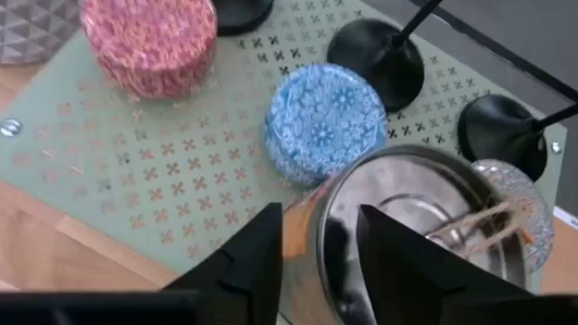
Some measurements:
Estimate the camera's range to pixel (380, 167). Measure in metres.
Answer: Pixel (380, 167) sits about 0.126 m away.
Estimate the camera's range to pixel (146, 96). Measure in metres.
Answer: Pixel (146, 96) sits about 0.182 m away.
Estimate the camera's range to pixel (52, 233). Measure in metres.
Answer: Pixel (52, 233) sits about 0.287 m away.
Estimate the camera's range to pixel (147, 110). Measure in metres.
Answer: Pixel (147, 110) sits about 0.199 m away.
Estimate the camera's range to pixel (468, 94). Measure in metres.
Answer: Pixel (468, 94) sits about 0.255 m away.
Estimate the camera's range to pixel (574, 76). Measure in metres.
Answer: Pixel (574, 76) sits about 1.768 m away.
